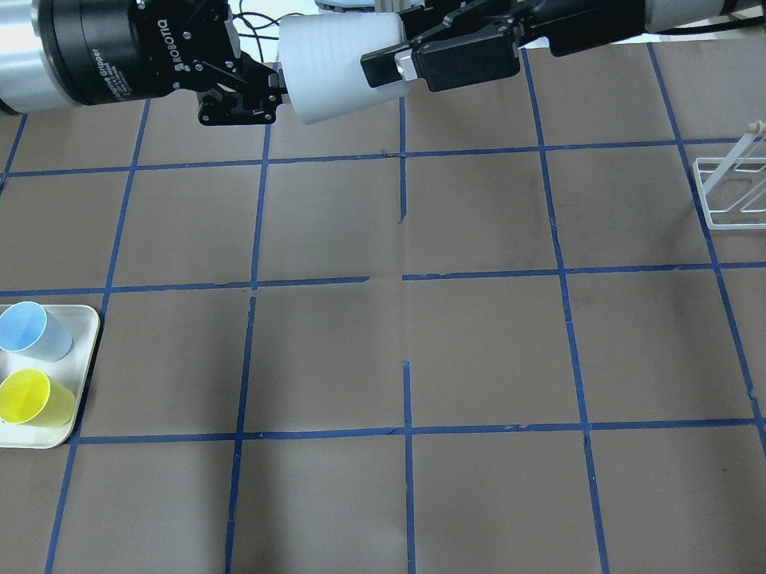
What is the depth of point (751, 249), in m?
0.870
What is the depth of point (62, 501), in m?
0.771
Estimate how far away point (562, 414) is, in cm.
78.3
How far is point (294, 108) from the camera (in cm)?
40.6
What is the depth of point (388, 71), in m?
0.369
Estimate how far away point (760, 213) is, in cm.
89.5
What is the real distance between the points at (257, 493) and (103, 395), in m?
0.280
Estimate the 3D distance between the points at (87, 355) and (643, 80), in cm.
106.2
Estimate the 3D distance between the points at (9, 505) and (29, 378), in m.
0.174
